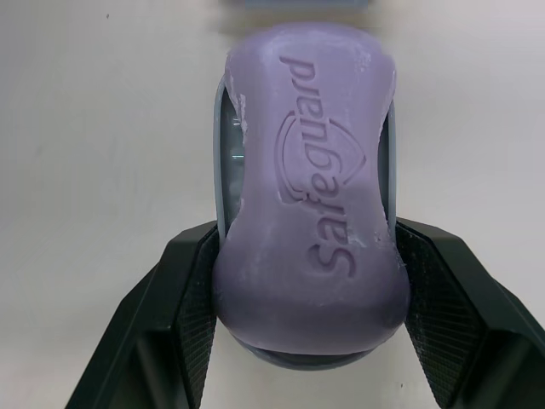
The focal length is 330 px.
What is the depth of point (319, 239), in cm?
7.1
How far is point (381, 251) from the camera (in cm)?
7.3
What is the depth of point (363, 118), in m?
0.081
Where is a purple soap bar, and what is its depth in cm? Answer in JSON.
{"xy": [311, 280], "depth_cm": 7.0}
